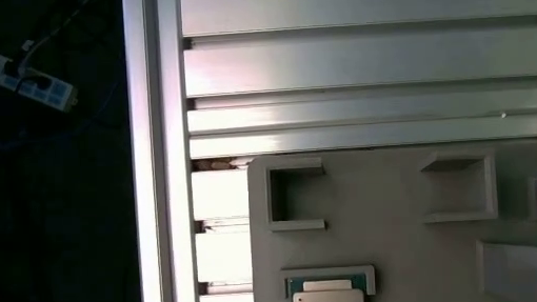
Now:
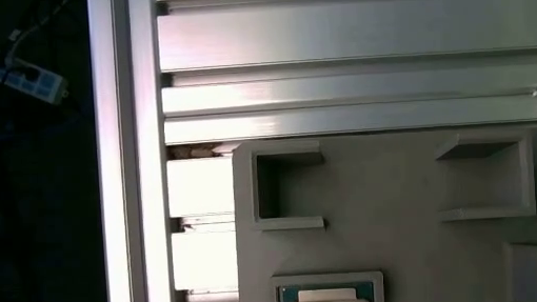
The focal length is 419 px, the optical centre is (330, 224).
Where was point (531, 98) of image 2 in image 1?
[501, 119]
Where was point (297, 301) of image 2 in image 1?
[302, 290]
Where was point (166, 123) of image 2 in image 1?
[191, 140]
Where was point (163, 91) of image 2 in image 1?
[188, 113]
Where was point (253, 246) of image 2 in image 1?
[264, 245]
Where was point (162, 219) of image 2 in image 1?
[187, 222]
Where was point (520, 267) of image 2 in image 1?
[489, 262]
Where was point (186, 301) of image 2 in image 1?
[207, 292]
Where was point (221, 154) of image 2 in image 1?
[237, 166]
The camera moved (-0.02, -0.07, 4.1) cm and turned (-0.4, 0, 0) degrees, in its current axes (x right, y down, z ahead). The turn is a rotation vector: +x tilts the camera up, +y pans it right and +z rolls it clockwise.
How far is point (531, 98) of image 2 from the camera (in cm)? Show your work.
Same point in image 1: (501, 119)
Lens distortion: small
Corrected for the turn = (501, 119) rotated by (0.4, 0, 0) degrees = (501, 116)
Shift in x = 501 - 531 = -30 px
Pixels from centre = 501 - 330 = 171 px
Depth = (focal length · move right - pixels from centre · move ahead) / shift = (419 · (-0.02) - 171 · 4.1) / (-30) = (-8.38 - 701.1) / (-30) = -709.48 / (-30) = 23.6 cm
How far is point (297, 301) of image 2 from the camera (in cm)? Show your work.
Same point in image 1: (302, 290)
Lens distortion: small
Corrected for the turn = (302, 290) rotated by (0.4, 0, 0) degrees = (302, 287)
Shift in y = 287 - 301 = -14 px
Pixels from centre = 287 - 224 = 63 px
Depth = (focal length · move down - pixels from centre · move ahead) / shift = (419 · (-0.07) - 63 · 4.1) / (-14) = (-29.33 - 258.3) / (-14) = -287.63 / (-14) = 20.5 cm
